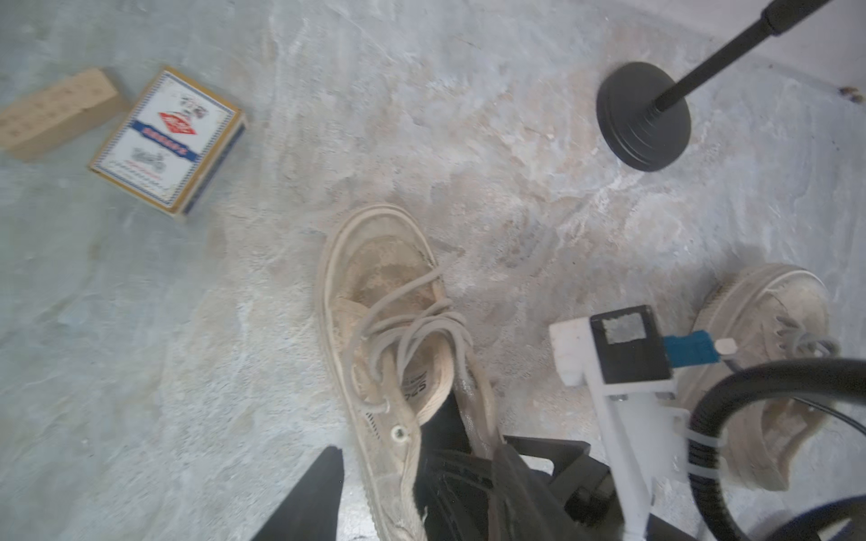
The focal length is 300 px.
How far does the shoe located at column 768, row 310 sit from the gripper fingertips?
a. 663 mm
b. 364 mm
b
